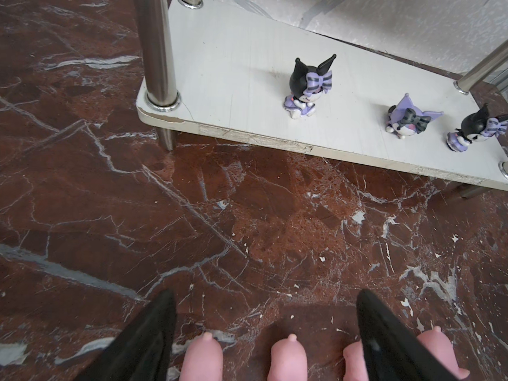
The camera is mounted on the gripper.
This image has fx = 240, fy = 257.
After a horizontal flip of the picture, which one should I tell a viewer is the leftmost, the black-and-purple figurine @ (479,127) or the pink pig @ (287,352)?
The black-and-purple figurine.
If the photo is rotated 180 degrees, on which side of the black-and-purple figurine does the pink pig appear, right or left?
Right.
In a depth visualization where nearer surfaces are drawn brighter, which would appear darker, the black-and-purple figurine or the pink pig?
The black-and-purple figurine.
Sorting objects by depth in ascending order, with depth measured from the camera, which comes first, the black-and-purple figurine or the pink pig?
The pink pig.
